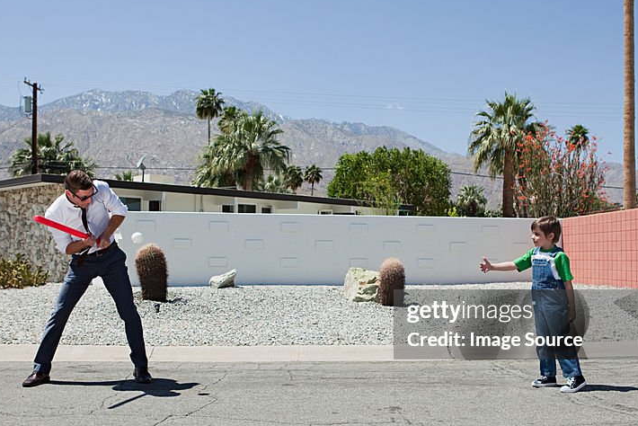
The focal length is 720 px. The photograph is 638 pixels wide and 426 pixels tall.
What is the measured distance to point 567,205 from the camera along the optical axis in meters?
22.1

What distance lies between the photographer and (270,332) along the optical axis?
1077 centimetres

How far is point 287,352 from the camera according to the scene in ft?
31.1

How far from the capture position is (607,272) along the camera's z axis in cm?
1718

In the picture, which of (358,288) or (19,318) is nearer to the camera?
(19,318)

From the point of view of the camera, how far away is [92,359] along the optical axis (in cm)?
880

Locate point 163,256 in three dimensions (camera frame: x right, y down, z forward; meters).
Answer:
(-2.87, 0.80, 13.29)

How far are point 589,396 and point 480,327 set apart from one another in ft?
16.2

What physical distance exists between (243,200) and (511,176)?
2087cm

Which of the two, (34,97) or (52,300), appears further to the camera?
(34,97)

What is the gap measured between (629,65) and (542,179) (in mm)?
4376

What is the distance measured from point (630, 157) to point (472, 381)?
14372mm

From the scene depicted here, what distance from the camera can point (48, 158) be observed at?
5203cm

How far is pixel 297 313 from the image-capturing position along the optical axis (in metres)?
12.5

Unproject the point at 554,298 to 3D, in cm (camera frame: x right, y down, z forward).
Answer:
(214, 78, 660)

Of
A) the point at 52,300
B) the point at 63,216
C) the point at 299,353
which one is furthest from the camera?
the point at 52,300

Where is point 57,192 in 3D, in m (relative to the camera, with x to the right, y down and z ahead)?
(-7.44, -0.57, 20.43)

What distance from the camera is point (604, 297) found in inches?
576

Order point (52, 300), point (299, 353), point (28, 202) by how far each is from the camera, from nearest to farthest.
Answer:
1. point (299, 353)
2. point (52, 300)
3. point (28, 202)

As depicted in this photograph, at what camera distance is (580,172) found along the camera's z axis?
22239 millimetres

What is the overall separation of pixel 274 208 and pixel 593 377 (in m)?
27.3

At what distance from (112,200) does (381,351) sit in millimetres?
4321

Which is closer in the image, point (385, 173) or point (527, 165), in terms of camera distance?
point (527, 165)
